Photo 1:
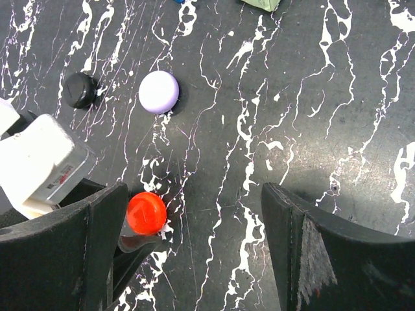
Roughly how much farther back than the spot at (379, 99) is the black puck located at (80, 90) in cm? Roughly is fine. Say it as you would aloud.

Eleven centimetres.

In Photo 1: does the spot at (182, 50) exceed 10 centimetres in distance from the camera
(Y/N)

Y.

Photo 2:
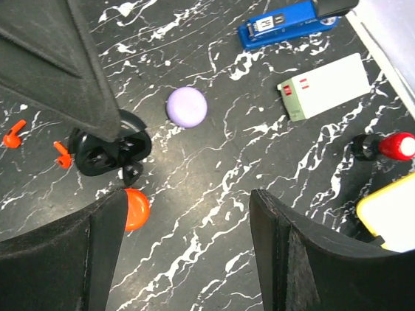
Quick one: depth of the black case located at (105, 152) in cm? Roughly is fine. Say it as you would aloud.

Seventeen centimetres.

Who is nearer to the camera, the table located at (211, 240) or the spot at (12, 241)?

The spot at (12, 241).

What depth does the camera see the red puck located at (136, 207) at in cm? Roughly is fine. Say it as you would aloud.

Thirty-three centimetres.

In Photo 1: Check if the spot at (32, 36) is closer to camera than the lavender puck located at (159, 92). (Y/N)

N.

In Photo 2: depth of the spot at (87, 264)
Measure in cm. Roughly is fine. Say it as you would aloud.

Nine centimetres.

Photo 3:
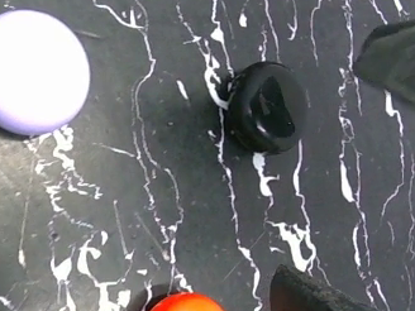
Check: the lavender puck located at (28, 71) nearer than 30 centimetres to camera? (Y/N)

Y.

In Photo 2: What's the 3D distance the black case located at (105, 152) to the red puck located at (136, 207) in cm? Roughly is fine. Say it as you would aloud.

Seventeen centimetres.

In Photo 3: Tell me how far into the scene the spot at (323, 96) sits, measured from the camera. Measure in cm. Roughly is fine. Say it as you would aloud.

Thirty-two centimetres.

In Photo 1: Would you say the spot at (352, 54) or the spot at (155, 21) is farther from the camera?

The spot at (155, 21).

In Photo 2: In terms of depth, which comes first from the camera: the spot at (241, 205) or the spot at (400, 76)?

The spot at (241, 205).

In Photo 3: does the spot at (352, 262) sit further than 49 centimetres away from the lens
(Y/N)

N.

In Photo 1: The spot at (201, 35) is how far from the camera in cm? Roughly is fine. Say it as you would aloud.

Twenty-nine centimetres.

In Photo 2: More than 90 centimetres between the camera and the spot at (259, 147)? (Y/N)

N.

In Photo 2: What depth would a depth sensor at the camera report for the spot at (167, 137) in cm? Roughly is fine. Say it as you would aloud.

Thirty-six centimetres.

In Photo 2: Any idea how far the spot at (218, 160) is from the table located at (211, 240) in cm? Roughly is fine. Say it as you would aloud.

Eleven centimetres.

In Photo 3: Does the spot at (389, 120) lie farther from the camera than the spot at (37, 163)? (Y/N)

Y.

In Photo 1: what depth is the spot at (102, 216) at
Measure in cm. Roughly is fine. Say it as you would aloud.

Eleven centimetres.

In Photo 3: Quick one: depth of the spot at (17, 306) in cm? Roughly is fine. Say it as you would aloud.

Nineteen centimetres.

